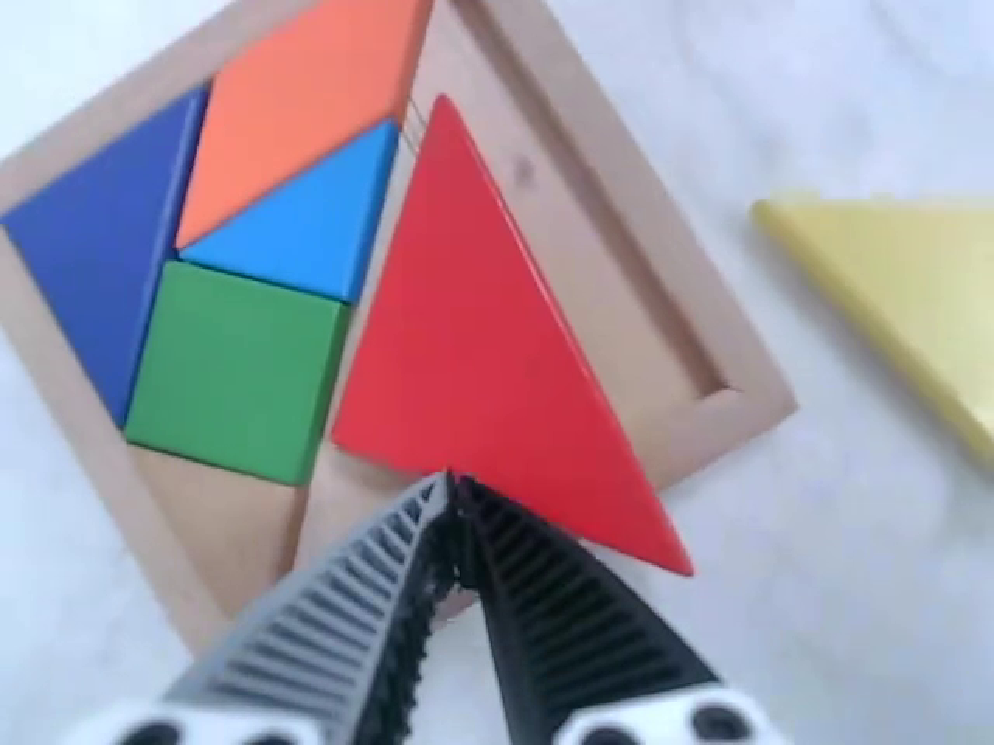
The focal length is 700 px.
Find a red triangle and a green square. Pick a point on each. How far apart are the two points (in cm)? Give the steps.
Red triangle: at (468, 357), depth ≈ 13.4 cm
Green square: at (235, 365), depth ≈ 13.8 cm
Difference in the image plane ≈ 4.6 cm
Depth difference = 13.8 - 13.4 = 0.4 cm
Straight-line distance = sqrt(difference in the image plane^2 + depth difference^2) = sqrt(4.6^2 + 0.4^2) = 4.6 cm
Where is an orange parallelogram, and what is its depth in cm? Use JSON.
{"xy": [303, 86], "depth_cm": 13.8}
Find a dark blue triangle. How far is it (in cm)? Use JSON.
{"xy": [86, 256], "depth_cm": 14.1}
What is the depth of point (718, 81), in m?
0.136
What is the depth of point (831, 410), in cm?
13.3
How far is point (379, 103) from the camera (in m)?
0.137
